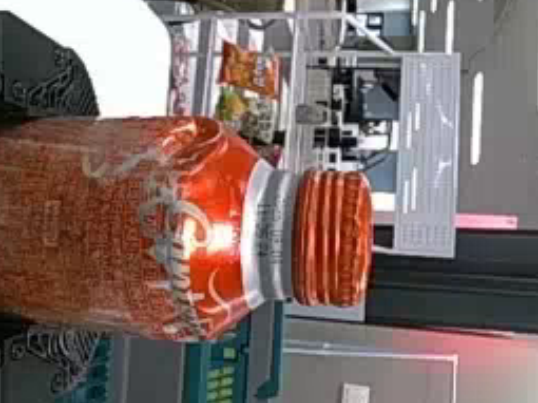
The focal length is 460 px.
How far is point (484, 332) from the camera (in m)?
2.111
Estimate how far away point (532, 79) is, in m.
4.405
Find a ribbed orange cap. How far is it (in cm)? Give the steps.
Position in the image: (332, 218)
Edges: (294, 238), (372, 238)
Span in pixels = 372 - 294 = 78 px
True span: about 2.3 cm
Depth = focal length * true span / span in pixels = 460 * 2.3 / 78 = 13.6 cm
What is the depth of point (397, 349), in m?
2.172
